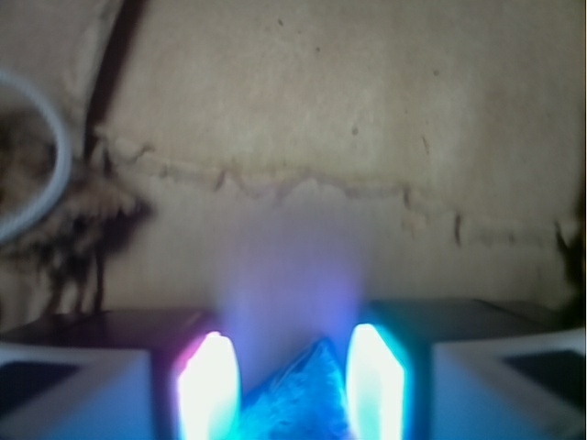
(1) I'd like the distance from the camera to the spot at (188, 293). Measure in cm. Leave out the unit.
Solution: 6.1
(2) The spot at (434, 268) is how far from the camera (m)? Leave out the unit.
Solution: 0.063
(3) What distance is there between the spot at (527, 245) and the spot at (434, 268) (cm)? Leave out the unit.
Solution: 2.2
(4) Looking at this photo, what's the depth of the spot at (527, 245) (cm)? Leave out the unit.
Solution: 6.2
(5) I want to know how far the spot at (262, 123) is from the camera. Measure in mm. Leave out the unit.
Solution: 58
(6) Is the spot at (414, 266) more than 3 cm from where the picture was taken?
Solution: yes
